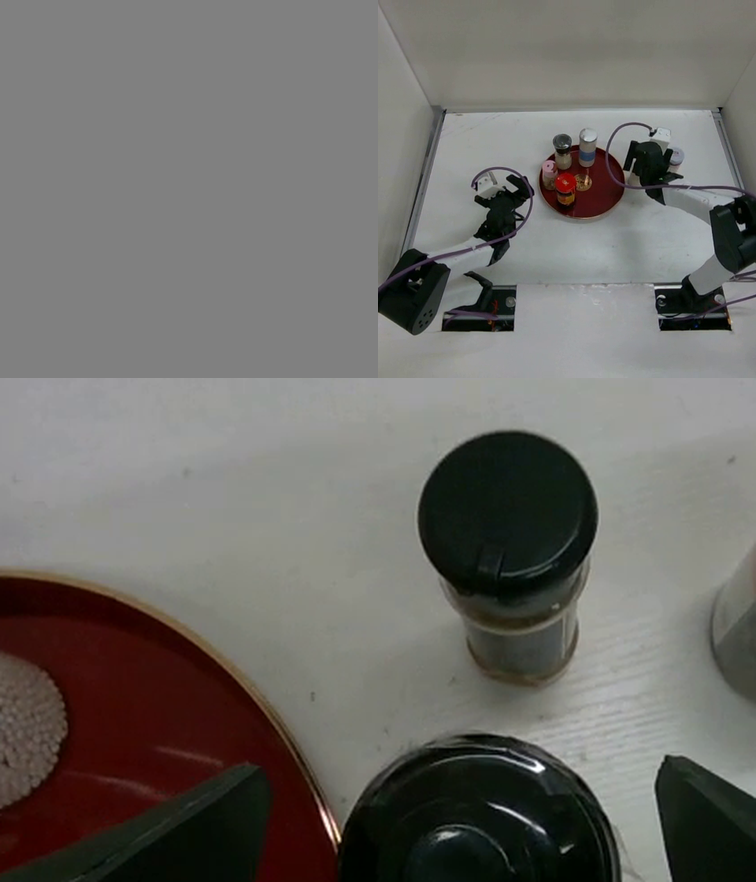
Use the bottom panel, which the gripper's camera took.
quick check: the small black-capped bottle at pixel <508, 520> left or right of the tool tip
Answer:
Right.
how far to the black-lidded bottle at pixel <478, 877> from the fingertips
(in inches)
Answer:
1.8in.
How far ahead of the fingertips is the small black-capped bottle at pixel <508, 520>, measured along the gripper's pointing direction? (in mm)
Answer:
47mm.
